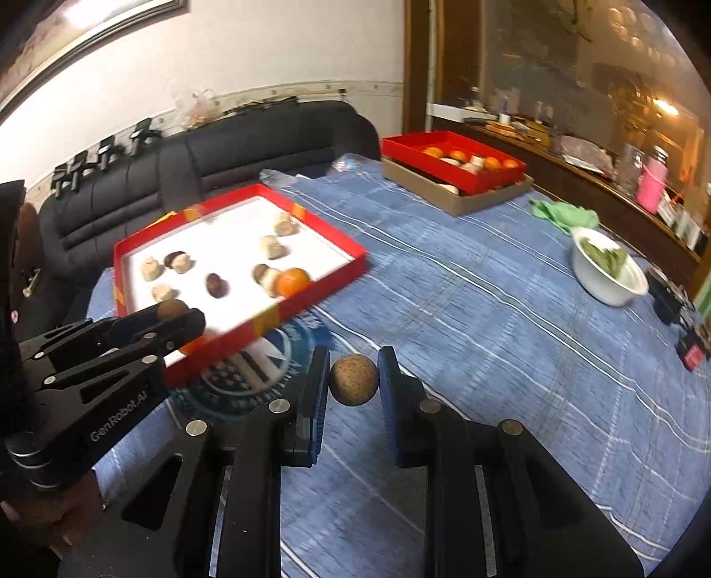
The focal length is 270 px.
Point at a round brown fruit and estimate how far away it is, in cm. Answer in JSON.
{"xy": [354, 374], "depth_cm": 10.6}
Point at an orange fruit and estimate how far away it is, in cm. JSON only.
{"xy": [294, 279], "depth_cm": 24.8}
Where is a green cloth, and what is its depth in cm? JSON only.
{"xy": [564, 215], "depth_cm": 39.7}
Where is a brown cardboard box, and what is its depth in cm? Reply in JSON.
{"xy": [457, 205], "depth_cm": 39.2}
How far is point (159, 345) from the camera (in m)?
0.115
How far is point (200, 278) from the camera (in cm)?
28.1
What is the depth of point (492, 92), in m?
0.869
